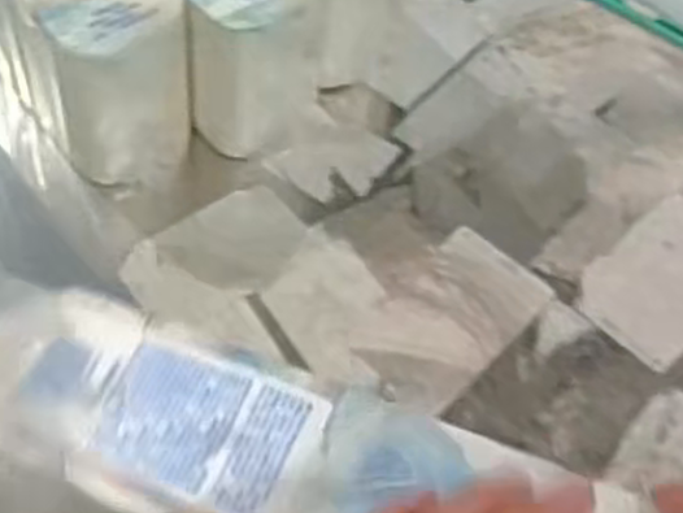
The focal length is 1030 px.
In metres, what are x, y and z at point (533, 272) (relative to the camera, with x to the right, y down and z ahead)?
(0.125, 0.008, 0.724)

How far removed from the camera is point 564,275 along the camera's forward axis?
28.52 inches

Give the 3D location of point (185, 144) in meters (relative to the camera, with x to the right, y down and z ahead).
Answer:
(-0.116, -0.082, 0.758)

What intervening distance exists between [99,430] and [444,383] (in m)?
0.259

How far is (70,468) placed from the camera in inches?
18.42

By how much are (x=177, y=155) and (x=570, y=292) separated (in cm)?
28.7

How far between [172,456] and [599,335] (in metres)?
0.336

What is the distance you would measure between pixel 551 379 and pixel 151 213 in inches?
11.59

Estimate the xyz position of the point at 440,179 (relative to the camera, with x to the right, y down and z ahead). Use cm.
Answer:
(6.9, -5.6, 75.8)

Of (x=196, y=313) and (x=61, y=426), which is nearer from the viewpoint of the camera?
(x=61, y=426)

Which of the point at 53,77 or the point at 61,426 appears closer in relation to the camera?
the point at 61,426

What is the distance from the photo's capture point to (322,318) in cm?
68.7

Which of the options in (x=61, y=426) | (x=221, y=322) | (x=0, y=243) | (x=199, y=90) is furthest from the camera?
(x=0, y=243)

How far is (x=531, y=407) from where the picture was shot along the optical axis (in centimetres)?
67.0

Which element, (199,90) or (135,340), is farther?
(199,90)

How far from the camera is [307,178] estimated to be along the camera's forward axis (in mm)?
749

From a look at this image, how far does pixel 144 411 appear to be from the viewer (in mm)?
480

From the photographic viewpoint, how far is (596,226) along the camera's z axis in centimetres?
75.0

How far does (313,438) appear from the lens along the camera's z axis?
463 millimetres

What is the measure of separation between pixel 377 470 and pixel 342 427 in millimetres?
24

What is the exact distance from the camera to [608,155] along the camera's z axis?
783 millimetres

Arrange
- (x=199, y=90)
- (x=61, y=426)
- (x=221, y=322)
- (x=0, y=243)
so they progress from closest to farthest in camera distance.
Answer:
(x=61, y=426), (x=221, y=322), (x=199, y=90), (x=0, y=243)

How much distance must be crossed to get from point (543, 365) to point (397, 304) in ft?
0.312
